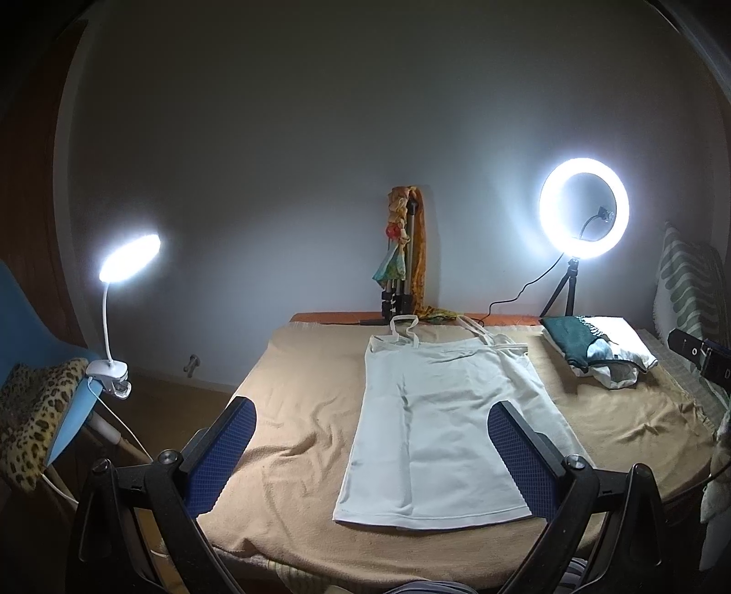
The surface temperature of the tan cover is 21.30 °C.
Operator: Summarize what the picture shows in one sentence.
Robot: A white strappy top lies spread out on a tan-covered surface in front of two black and blue gripper jaws, with bright lamps on either side and folded fabric nearby.
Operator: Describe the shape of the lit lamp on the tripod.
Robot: The lit lamp on the tripod is shaped like a ring.
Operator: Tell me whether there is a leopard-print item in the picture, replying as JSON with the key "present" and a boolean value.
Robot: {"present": true}
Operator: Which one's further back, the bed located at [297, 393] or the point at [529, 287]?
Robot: the point at [529, 287]
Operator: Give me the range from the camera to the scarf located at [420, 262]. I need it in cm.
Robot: about 67.3 cm
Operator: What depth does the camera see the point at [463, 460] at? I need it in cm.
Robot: about 32.8 cm
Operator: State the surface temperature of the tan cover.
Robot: The surface temperature of the tan cover is 21.30 °C.
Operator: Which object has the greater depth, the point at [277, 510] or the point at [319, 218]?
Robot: the point at [319, 218]
